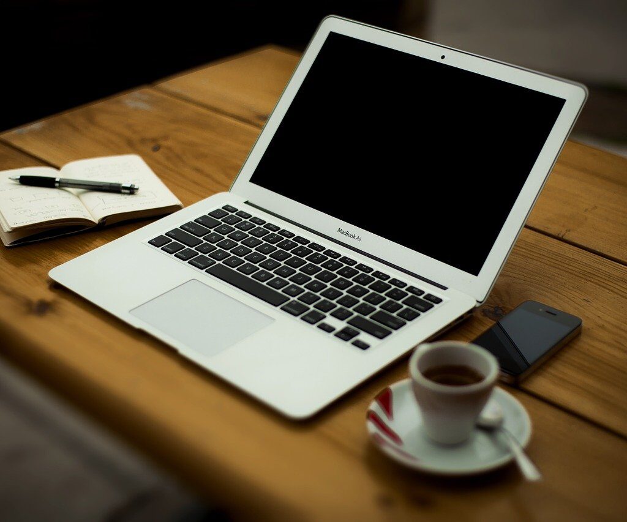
(1) How far away does the laptop keyboard sit from the point where this was shot?
Solution: 101.7 cm
(2) How far does the camera sit from the saucer at (431, 454)?
Solution: 83.7 cm
(3) depth from camera for the pen at (75, 183)
Solution: 115.7 cm
(4) Please identify which of point (482, 166) and the notebook page at (119, 175) is nearest the camera.
Solution: point (482, 166)
(5) Checking: how far is point (72, 126) from my camera right now?
Solution: 136.5 cm
